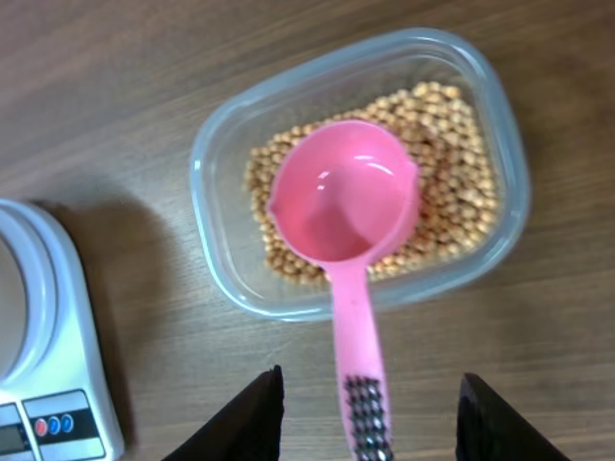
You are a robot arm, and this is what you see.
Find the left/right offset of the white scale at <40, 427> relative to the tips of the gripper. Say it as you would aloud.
Left by twenty-six centimetres
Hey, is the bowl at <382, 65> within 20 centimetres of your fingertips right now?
Yes
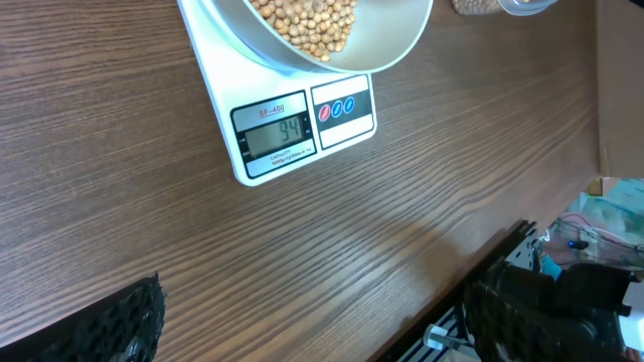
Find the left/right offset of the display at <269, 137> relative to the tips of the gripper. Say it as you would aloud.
Left by four centimetres
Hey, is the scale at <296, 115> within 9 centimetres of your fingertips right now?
No
